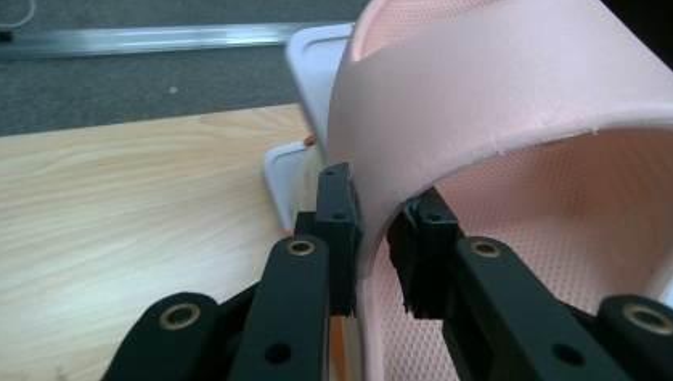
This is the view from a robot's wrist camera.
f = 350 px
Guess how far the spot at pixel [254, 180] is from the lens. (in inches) That's 13.6 inches.
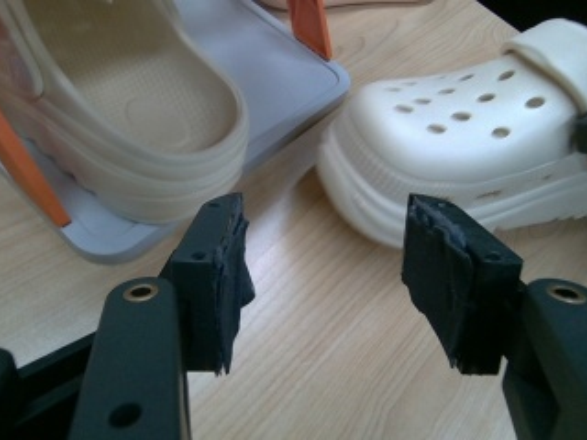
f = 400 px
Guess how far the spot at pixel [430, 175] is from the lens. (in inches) That's 7.7 inches.
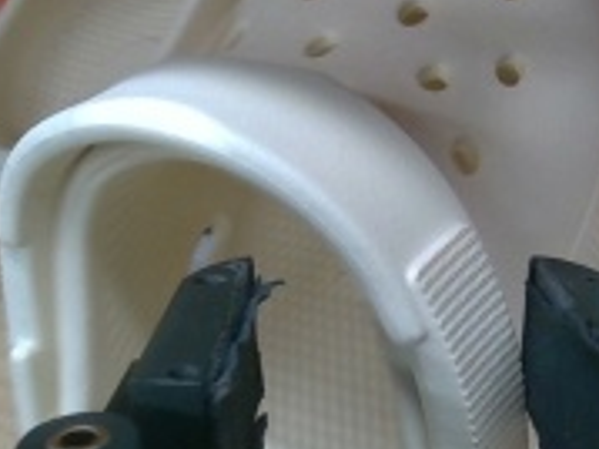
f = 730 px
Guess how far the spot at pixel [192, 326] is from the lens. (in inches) That's 3.3 inches.
